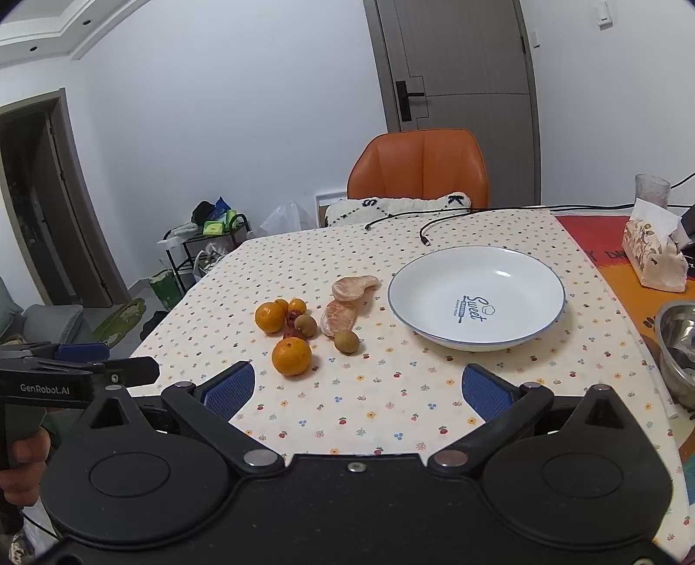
Q1. From the camera, how far is the spot at pixel (131, 184)? Tell me briefly.
A1. 202.5 centimetres, roughly.

Q2. is the spot at pixel (248, 125) closer than 300 centimetres to the camera
A2. Yes

Q3. What's the depth of the spot at pixel (306, 256) in this frame? Tell me briefly.
A3. I'd estimate 61.0 centimetres.

